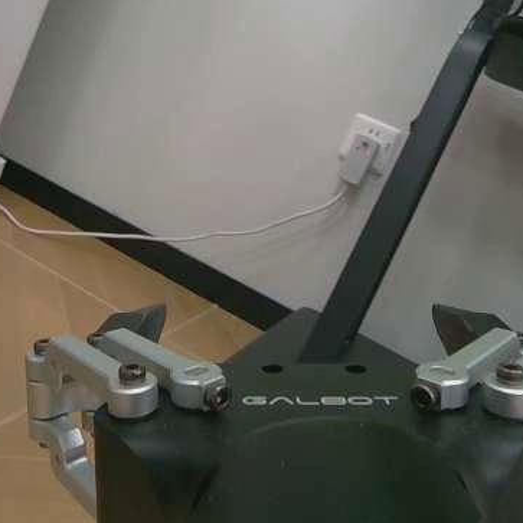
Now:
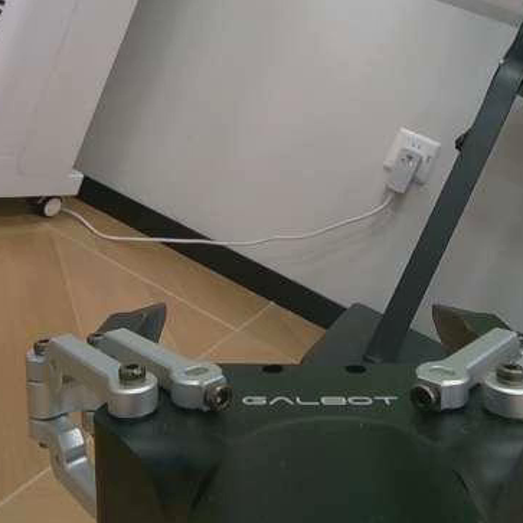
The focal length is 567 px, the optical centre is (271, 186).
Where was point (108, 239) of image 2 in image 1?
[32, 233]
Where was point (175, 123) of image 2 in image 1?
[114, 107]
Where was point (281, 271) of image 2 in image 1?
[226, 271]
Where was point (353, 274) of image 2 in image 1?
[304, 275]
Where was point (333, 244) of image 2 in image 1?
[282, 241]
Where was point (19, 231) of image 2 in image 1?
out of view
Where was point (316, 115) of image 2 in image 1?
[265, 99]
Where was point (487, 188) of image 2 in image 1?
[451, 180]
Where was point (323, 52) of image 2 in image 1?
[274, 29]
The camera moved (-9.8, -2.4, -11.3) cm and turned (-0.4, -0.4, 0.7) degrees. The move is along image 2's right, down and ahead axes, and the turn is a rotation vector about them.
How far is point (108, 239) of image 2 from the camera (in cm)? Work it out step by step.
In image 1: (32, 233)
Lens distortion: small
Corrected for the turn = (32, 233) rotated by (0.4, 0.4, -0.7) degrees = (37, 232)
Disparity in x = 37 - 108 = -71 px
Pixels from centre = 37 - 271 = -234 px
Depth = (focal length * move right - pixels from centre * move ahead) / disparity = (567 * (-9.8) - (-234) * (-11.3)) / (-71) = (-5556.6 - 2644.2) / (-71) = -8200.8 / (-71) = 115.5 cm
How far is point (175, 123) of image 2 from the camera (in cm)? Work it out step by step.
In image 1: (114, 107)
Lens distortion: small
Corrected for the turn = (114, 107) rotated by (0.4, 0.4, -0.7) degrees = (117, 105)
Disparity in x = 117 - 175 = -58 px
Pixels from centre = 117 - 271 = -154 px
Depth = (focal length * move right - pixels from centre * move ahead) / disparity = (567 * (-9.8) - (-154) * (-11.3)) / (-58) = (-5556.6 - 1740.2) / (-58) = -7296.8 / (-58) = 125.8 cm
